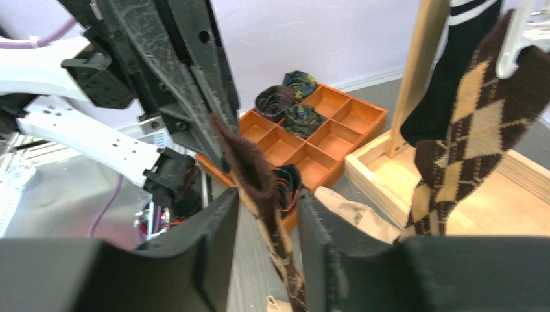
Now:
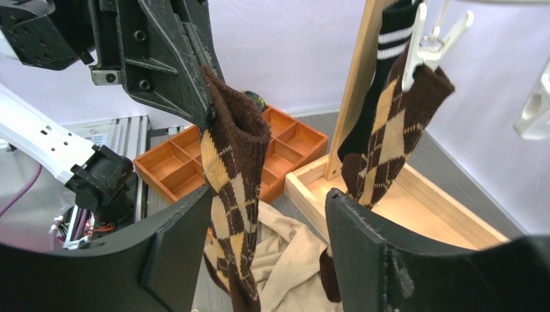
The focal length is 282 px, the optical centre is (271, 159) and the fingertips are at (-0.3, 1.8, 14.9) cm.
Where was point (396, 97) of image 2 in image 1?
[488, 83]
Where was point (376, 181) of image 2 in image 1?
[462, 177]
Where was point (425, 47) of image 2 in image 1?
[536, 23]
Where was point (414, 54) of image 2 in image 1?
[519, 34]
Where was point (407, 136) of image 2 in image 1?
[507, 131]
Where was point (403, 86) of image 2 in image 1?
[499, 71]
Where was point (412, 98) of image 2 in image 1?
[514, 88]
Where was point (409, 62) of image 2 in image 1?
[510, 44]
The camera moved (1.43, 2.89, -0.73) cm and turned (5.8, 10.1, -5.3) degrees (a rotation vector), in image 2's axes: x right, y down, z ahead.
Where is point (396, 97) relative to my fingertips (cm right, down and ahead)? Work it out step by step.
Same point in image 1: (488, 83)
Lens distortion: small
With the camera's turn undone = (488, 83) rotated by (-5.8, -10.1, 5.3) degrees = (419, 135)
Disparity in y = 135 - 97 = 38 px
Pixels from centre = 135 - 159 = -24 px
Depth = (focal length * move down - pixels from centre * move ahead) / disparity = (282 * 2.89 - (-24) * (-0.73)) / 38 = (814.98 - 17.52) / 38 = 797.46 / 38 = 21.0 cm
Right of the camera = (x - centre x) * depth / focal length = (396 - 271) * 21.0 / 282 = 9.3 cm
Down from the camera = (y - centre y) * depth / focal length = (97 - 159) * 21.0 / 282 = -4.6 cm
Offset = (right, down, depth) - fingertips = (9.3, -4.6, 21.0) - (-0.3, 1.8, 14.9) = (9.6, -6.4, 6.1) cm
Would closing now pinch that exact spot? no
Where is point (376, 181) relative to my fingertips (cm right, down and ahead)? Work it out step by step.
Same point in image 1: (462, 177)
Lens distortion: small
With the camera's turn undone = (462, 177) rotated by (-5.8, -10.1, 5.3) degrees = (395, 217)
Disparity in y = 217 - 181 = 36 px
Pixels from centre = 217 - 159 = 58 px
Depth = (focal length * move down - pixels from centre * move ahead) / disparity = (282 * 2.89 - 58 * (-0.73)) / 36 = (814.98 - (-42.34)) / 36 = 857.32 / 36 = 23.8 cm
Right of the camera = (x - centre x) * depth / focal length = (376 - 271) * 23.8 / 282 = 8.9 cm
Down from the camera = (y - centre y) * depth / focal length = (181 - 159) * 23.8 / 282 = 1.9 cm
Offset = (right, down, depth) - fingertips = (8.9, 1.9, 23.8) - (-0.3, 1.8, 14.9) = (9.2, 0.1, 8.9) cm
Would closing now pinch that exact spot? no
